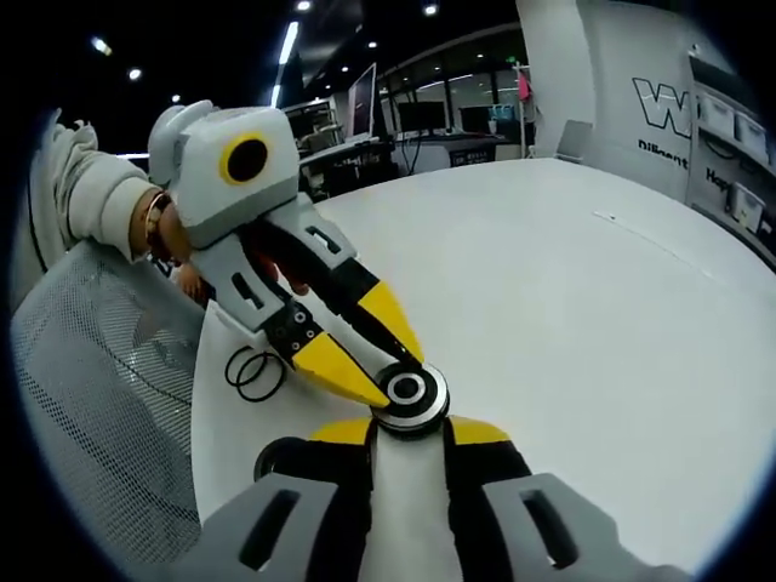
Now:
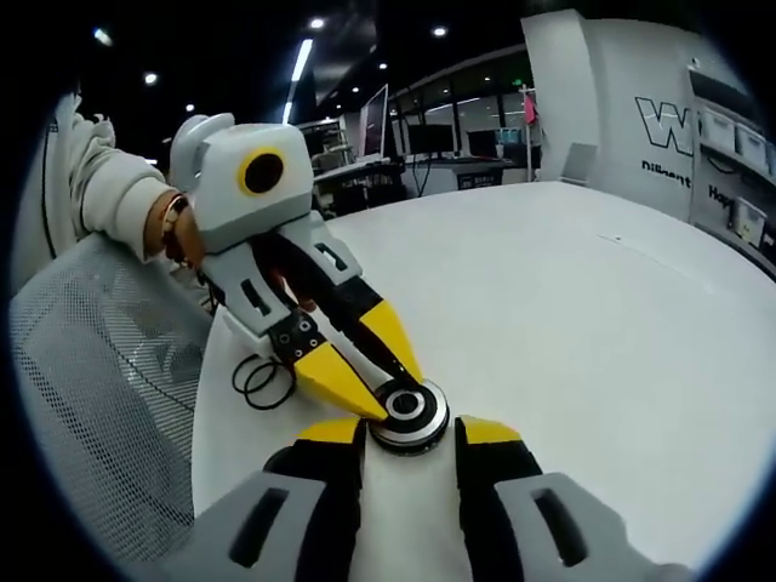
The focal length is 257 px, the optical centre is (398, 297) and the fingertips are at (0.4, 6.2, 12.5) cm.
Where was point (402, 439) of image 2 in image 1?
[404, 424]
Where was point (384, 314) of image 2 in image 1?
[383, 296]
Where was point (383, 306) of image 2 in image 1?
[381, 287]
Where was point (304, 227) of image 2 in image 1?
[293, 211]
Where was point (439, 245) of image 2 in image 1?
[430, 224]
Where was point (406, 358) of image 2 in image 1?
[408, 339]
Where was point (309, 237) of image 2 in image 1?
[299, 221]
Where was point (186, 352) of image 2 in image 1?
[181, 347]
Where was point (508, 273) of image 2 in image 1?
[500, 253]
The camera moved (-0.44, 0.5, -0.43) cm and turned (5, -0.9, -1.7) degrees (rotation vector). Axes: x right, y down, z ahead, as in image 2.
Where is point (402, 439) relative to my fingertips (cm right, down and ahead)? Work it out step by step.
Same point in image 1: (404, 424)
Lens distortion: too large to triangulate
Depth by eye ≈ 10.9 cm
Right of the camera ≈ 0.2 cm
Down from the camera ≈ 6.8 cm
From the fingertips = (right, down, depth) - fingertips = (0.2, 6.8, 10.9) - (0.4, 6.2, 12.5) = (-0.2, 0.6, -1.6) cm
Is that point where the fingertips would close? yes
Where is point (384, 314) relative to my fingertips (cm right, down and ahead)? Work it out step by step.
Same point in image 1: (383, 296)
Lens distortion: small
Corrected for the turn = (383, 296) rotated by (-5, 0.9, 1.7) degrees = (387, 318)
Parallax in y = 318 - 314 = 4 px, too small to triangulate
Depth by eye ≈ 13.8 cm
Right of the camera = (x - centre x) * depth / focal length = (384 - 398) * 13.8 / 257 = -0.8 cm
Down from the camera = (y - centre y) * depth / focal length = (314 - 297) * 13.8 / 257 = 0.9 cm
From the fingertips = (right, down, depth) - fingertips = (-0.8, 0.9, 13.8) - (0.4, 6.2, 12.5) = (-1.2, -5.3, 1.3) cm
Is that point where the fingertips would close? no
